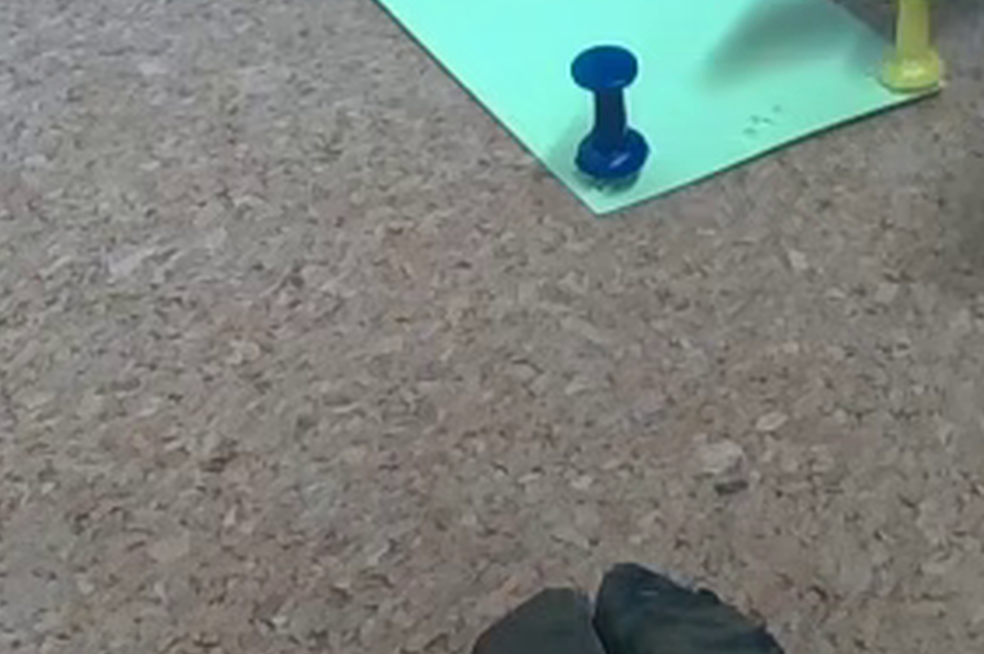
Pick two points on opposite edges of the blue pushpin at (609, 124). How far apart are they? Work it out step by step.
True span ≈ 1.4 cm
Edges: (606, 46), (612, 182)
Apparent span = √((612 − 606)² + (182 − 46)²) = 136 px
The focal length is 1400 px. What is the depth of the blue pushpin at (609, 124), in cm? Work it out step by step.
Depth = focal length × true span ÷ apparent span = 1400 × 1.4 ÷ 136 = 14.4 cm
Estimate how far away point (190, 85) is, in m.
0.159
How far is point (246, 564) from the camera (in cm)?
11.3
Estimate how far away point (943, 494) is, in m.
0.120
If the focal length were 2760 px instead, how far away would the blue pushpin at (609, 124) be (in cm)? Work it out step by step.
Depth = focal length × true span ÷ apparent span = 2760 × 1.4 ÷ 136 = 28.4 cm
